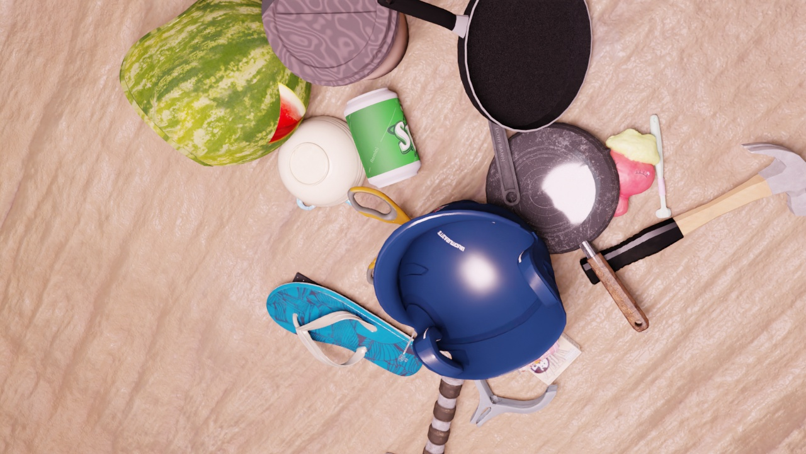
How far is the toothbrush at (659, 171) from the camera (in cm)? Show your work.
Edge pixels: (656, 114), (664, 218)
Real size across the view ~ 15.6 cm
Apparent size = sqrt((664 - 656)**2 + (218 - 114)**2) = 104 px
Focal length ~ 580 px
Depth = focal length * real size / apparent size = 580 * 15.6 / 104 = 87.0 cm
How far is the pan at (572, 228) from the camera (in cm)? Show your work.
Edge pixels: (489, 122), (646, 328)
Real size across the view ~ 38.7 cm
Apparent size = sqrt((646 - 489)**2 + (328 - 122)**2) = 259 px
Depth = focal length * real size / apparent size = 580 * 38.7 / 259 = 86.7 cm
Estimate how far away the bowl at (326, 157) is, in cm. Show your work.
Edge pixels: (322, 115), (322, 207)
Real size across the view ~ 14.6 cm
Apparent size = 207 - 115 = 92 px
Depth = focal length * real size / apparent size = 580 * 14.6 / 92 = 92.0 cm
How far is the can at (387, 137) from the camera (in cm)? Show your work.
Edge pixels: (366, 93), (399, 182)
Real size across the view ~ 14.7 cm
Apparent size = sqrt((399 - 366)**2 + (182 - 93)**2) = 95 px
Depth = focal length * real size / apparent size = 580 * 14.7 / 95 = 89.7 cm
